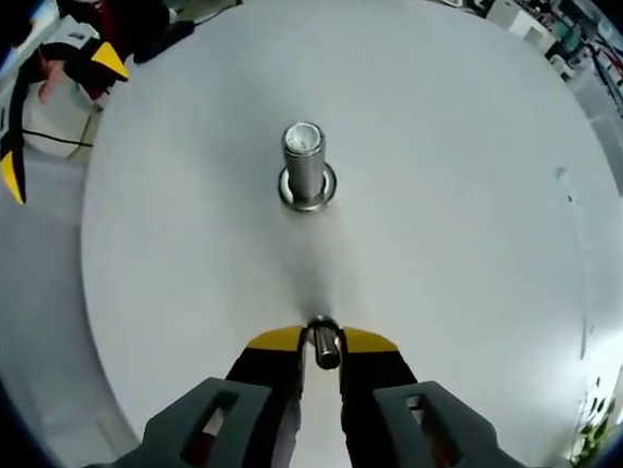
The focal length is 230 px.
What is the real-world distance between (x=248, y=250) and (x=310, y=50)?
0.218 metres

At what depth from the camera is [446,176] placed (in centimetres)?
16.0

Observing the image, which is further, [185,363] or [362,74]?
[362,74]

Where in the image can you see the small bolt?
(327, 347)

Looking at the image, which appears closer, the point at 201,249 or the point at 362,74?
the point at 201,249

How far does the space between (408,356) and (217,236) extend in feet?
0.516

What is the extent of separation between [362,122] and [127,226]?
0.221 meters

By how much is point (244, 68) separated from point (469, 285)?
28.7 cm

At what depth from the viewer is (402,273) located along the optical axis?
0.476 feet

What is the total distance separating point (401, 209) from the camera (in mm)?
154

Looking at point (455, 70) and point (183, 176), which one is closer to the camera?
point (183, 176)

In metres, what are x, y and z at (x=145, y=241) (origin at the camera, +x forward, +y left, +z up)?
(0.151, 0.135, -0.006)

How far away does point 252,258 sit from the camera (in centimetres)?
14.8

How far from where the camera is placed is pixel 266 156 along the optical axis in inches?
6.42

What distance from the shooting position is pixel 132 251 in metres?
0.149

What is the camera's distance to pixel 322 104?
6.82 inches

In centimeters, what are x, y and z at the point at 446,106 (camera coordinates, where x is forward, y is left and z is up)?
(17.6, -13.5, 12.7)

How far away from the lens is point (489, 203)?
0.509 feet
